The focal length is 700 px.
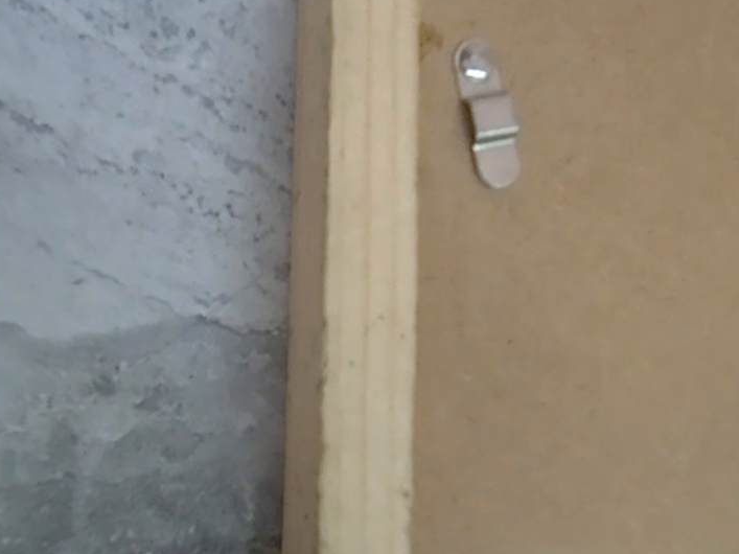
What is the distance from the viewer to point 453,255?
0.383ft

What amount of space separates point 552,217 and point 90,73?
79mm

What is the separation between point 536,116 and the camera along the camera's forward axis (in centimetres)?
12.5

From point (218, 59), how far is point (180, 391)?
0.172 ft

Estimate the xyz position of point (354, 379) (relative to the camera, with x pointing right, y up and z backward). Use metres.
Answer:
(-0.003, -0.014, -0.099)

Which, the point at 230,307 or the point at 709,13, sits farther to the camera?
the point at 709,13

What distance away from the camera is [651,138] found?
133 mm

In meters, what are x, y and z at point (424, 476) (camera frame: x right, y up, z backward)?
(0.008, -0.030, -0.111)

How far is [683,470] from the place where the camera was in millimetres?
127

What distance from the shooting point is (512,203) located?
12.2 cm

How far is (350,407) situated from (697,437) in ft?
0.220

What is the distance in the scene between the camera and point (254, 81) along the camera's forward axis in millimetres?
121

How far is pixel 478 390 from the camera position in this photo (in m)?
0.115

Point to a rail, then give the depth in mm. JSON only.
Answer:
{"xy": [371, 232], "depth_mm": 103}

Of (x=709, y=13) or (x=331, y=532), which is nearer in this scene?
(x=331, y=532)

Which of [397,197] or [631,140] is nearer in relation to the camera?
[397,197]

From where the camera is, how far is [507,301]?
0.391ft

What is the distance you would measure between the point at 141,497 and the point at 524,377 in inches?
2.54
